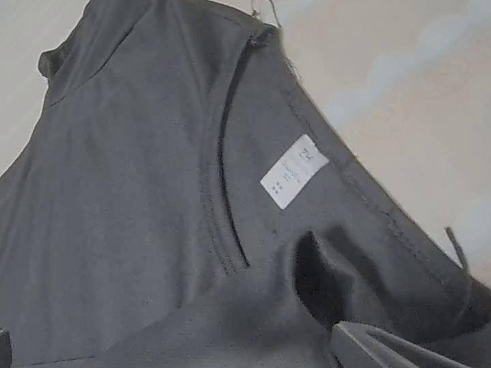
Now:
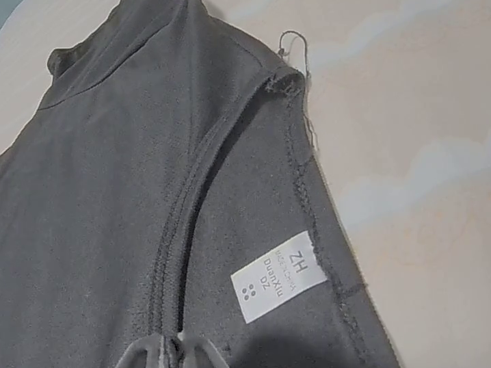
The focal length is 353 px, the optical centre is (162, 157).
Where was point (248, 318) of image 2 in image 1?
[282, 205]
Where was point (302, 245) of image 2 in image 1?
[305, 144]
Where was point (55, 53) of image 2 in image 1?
[43, 57]
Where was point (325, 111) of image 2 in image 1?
[298, 50]
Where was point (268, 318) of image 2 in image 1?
[296, 200]
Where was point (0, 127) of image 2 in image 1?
[3, 137]
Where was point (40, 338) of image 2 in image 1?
[116, 285]
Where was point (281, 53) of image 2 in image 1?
[254, 14]
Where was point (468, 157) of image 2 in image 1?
[405, 58]
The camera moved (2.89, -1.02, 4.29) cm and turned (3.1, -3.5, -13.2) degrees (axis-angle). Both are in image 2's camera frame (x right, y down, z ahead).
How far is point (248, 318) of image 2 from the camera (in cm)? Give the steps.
In image 1: (282, 205)
Lens distortion: too large to triangulate
Depth by eye ≈ 11.1 cm
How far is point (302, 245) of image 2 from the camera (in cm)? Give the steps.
In image 1: (305, 144)
Lens distortion: too large to triangulate
Depth by eye ≈ 11.2 cm
